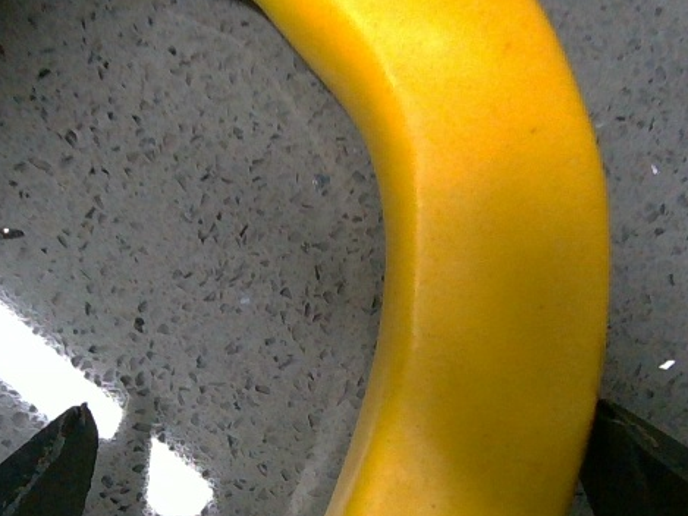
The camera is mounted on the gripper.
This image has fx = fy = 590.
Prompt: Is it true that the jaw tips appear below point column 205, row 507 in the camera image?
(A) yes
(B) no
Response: (B) no

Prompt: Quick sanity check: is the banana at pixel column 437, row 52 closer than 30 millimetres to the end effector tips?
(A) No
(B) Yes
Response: (A) No

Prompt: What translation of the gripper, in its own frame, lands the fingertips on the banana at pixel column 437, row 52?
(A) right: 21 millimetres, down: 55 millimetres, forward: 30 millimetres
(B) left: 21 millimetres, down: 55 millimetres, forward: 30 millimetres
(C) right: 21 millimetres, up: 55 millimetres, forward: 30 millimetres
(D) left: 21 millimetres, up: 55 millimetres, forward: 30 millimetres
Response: (C) right: 21 millimetres, up: 55 millimetres, forward: 30 millimetres

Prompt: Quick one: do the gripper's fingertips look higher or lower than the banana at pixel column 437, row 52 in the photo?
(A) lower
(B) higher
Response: (A) lower

